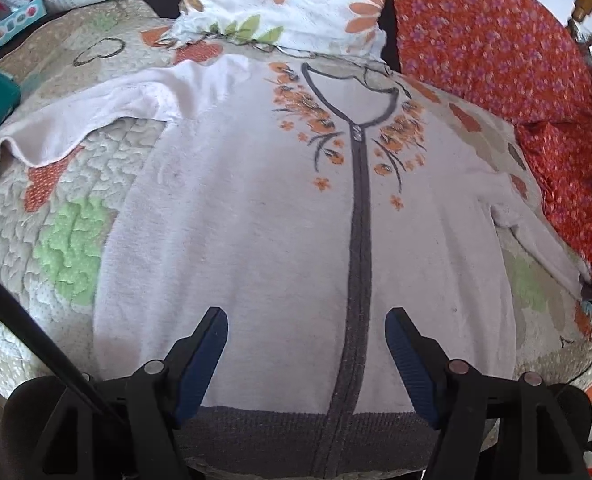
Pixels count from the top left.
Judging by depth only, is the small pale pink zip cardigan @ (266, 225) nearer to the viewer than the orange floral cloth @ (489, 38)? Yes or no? Yes.
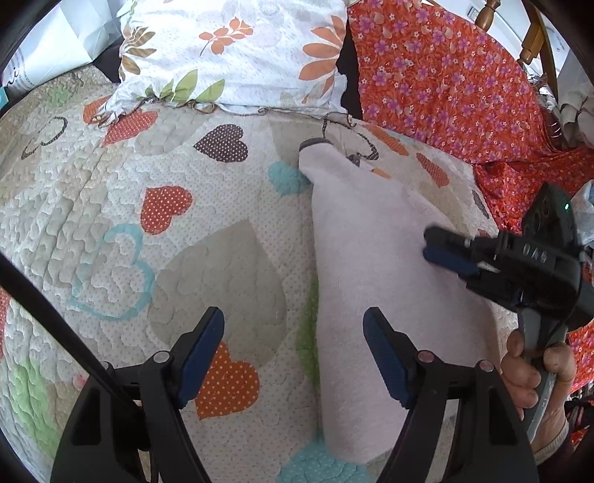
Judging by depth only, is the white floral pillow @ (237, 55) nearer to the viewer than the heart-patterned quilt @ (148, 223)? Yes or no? No.
